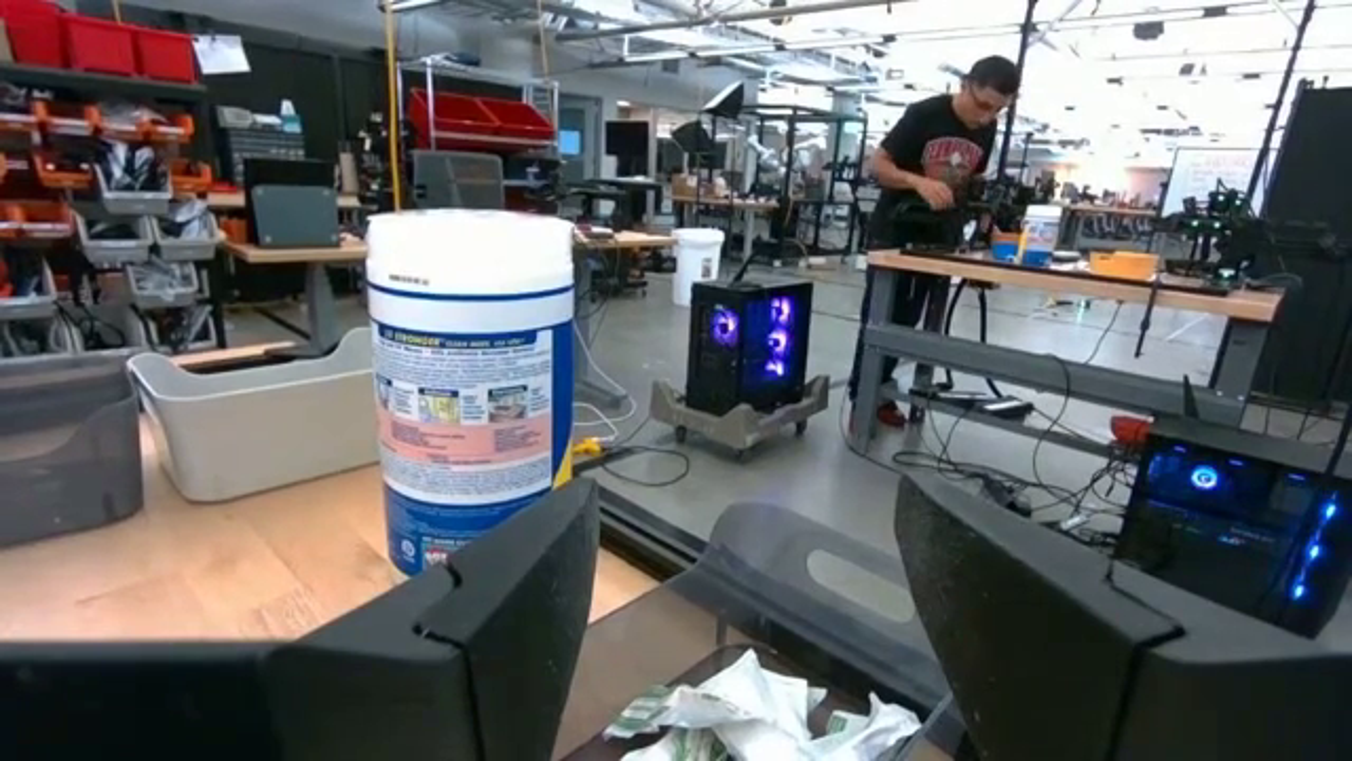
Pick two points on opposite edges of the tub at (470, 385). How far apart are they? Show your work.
True span ≈ 10.4 cm
Opposite edges: (375, 395), (573, 383)
Span in pixels = √((573 - 375)² + (395 - 383)²) = 198 px
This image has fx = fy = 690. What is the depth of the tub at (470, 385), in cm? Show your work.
Depth = focal length × true span / span in pixels = 690 × 10.4 / 198 = 36.2 cm
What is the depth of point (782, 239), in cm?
483.9
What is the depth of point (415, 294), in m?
0.334
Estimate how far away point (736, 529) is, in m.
0.362
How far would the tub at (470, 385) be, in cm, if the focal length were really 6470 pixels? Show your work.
Depth = focal length × true span / span in pixels = 6470 × 10.4 / 198 = 339.8 cm
